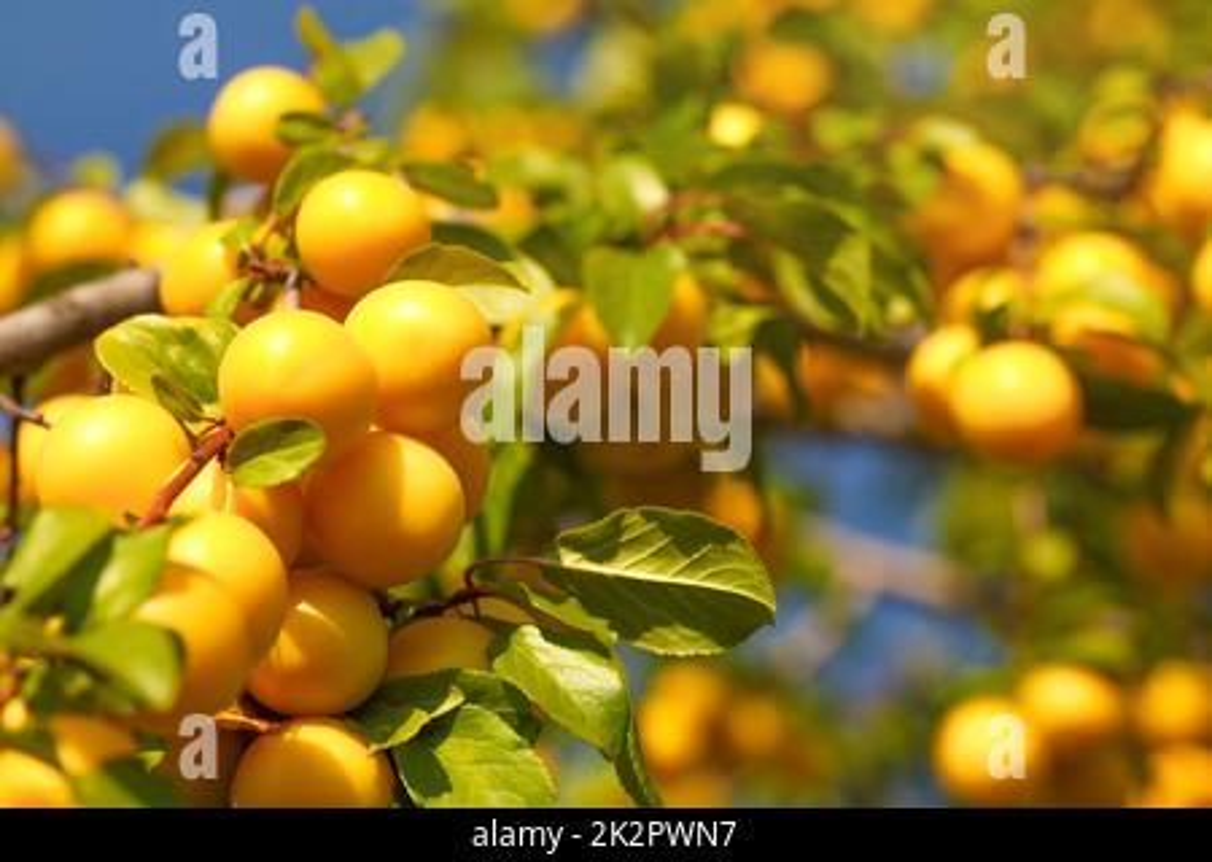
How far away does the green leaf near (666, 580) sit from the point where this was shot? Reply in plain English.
That's 18.6 inches.
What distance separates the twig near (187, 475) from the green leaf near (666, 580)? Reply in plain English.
The distance is about 3.5 inches.
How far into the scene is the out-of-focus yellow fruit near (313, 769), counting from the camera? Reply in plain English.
I'd say 17.1 inches.
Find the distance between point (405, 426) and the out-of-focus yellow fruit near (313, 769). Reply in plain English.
roughly 2.6 inches
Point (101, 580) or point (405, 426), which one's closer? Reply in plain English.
It looks like point (101, 580) is nearer.
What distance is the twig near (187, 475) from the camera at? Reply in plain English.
17.3 inches, roughly.
